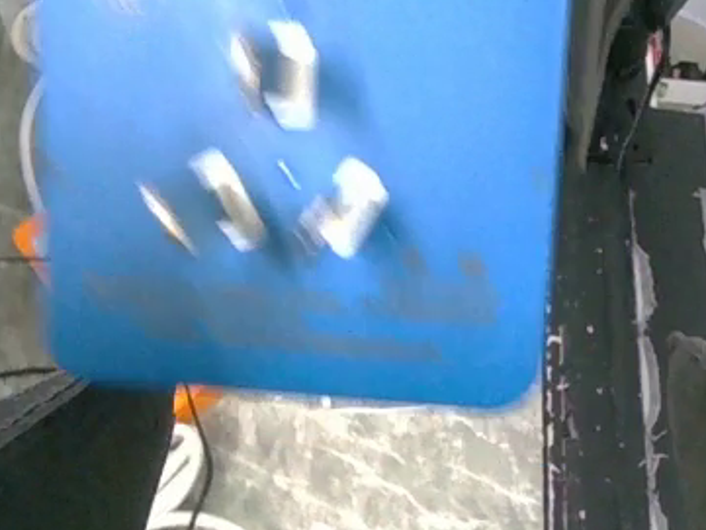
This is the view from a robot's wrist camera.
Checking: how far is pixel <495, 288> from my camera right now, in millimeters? Approximately 91 millimeters.
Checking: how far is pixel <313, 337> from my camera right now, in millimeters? Approximately 95 millimeters.
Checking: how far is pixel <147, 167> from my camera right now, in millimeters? Approximately 95 millimeters.
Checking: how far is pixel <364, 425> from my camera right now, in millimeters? Approximately 518 millimeters.
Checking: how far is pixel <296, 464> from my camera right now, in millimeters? Approximately 509 millimeters.
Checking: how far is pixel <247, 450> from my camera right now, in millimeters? Approximately 514 millimeters.
